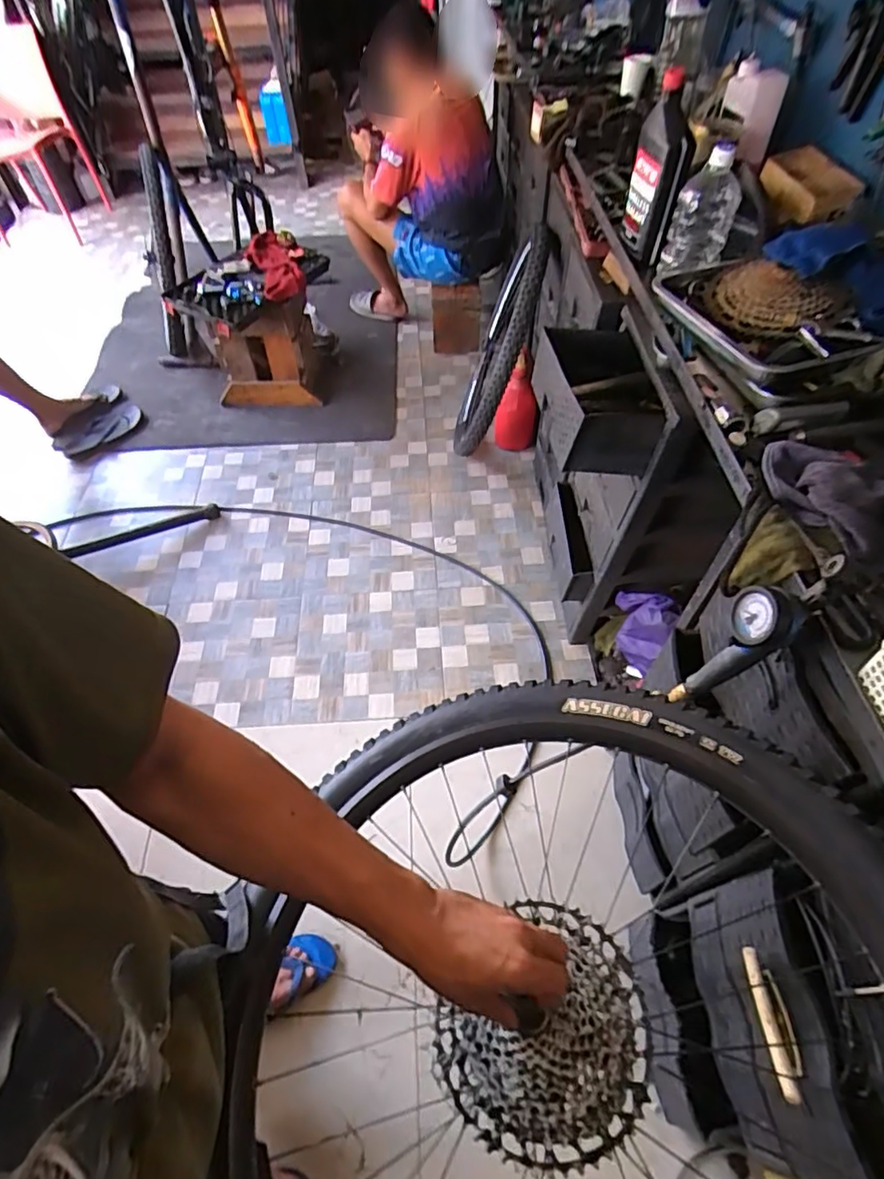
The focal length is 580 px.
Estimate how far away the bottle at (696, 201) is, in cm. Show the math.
Edges: (729, 142), (684, 273)
Physical span: about 21.2 cm
Span in the image = sqrt((729 - 684)^2 + (273 - 142)^2) = 139 px
Distance = focal length * physical span / span in the image = 580 * 21.2 / 139 = 88.5 cm
